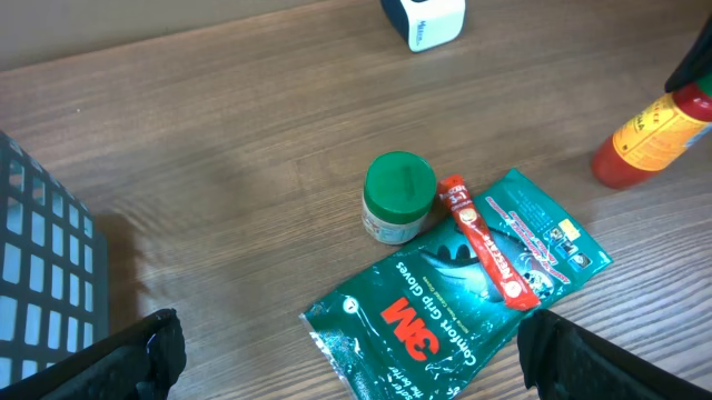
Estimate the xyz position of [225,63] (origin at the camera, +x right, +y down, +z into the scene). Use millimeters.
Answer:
(-187, -195, 511)

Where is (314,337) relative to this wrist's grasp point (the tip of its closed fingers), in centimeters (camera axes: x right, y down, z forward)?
(-3.9, 9.3, 24.0)

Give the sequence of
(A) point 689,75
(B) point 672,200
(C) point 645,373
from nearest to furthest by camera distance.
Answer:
(C) point 645,373, (A) point 689,75, (B) point 672,200

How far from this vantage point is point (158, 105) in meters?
0.477

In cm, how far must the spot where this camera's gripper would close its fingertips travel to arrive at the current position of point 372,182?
23.7

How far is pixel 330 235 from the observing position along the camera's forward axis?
39.3 cm

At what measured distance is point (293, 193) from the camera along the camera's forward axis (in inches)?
16.36

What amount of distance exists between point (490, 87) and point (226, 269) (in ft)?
1.334

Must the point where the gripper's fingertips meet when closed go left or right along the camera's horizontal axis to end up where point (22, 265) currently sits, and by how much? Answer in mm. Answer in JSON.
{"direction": "left", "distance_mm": 227}

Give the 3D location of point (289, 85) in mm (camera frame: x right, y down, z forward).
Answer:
(-92, -158, 492)

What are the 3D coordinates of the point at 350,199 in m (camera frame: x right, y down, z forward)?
(-0.007, -0.002, 0.413)

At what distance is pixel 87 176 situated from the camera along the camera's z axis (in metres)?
0.427

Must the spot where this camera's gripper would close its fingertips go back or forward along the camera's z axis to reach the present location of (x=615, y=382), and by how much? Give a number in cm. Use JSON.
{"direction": "back", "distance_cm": 3.0}

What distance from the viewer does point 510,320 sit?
1.115 ft

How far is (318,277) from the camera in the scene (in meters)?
0.372

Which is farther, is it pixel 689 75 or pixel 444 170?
pixel 444 170

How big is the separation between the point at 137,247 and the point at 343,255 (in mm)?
222

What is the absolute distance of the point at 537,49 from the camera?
1.719 ft

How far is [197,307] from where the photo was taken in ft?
1.173

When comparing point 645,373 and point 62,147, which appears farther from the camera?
point 62,147

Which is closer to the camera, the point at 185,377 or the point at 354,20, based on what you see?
the point at 185,377

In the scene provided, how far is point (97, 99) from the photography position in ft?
1.577

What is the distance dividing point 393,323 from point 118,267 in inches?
11.44

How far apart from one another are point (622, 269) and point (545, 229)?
3.54 inches

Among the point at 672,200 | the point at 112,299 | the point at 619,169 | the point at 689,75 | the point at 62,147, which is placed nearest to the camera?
the point at 689,75

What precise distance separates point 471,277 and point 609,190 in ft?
0.694

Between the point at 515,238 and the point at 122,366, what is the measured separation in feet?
1.215
